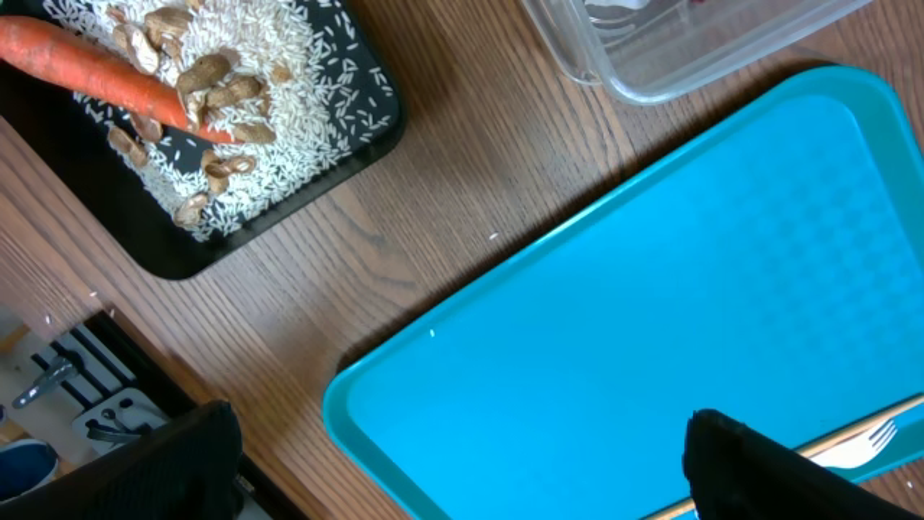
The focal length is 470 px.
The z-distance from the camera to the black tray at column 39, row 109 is 27.3 centimetres.
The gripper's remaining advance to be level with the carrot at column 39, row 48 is 19.7 centimetres.
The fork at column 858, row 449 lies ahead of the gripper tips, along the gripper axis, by 18.2 centimetres.
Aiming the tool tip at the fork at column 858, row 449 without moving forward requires 29.8 centimetres to the right and 20.9 centimetres down.
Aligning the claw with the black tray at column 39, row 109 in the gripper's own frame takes 24.9 centimetres to the left and 3.3 centimetres up.
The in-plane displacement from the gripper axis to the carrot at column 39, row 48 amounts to 22.3 centimetres to the left and 6.5 centimetres up.
